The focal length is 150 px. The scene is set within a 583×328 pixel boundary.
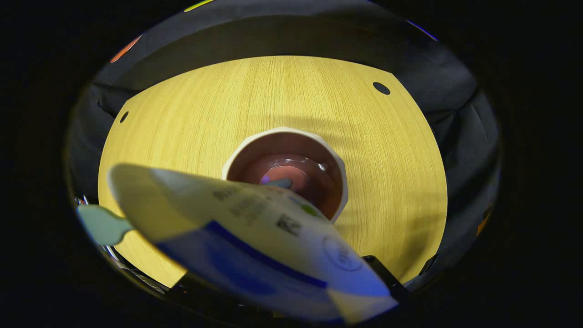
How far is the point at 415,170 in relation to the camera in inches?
2.41
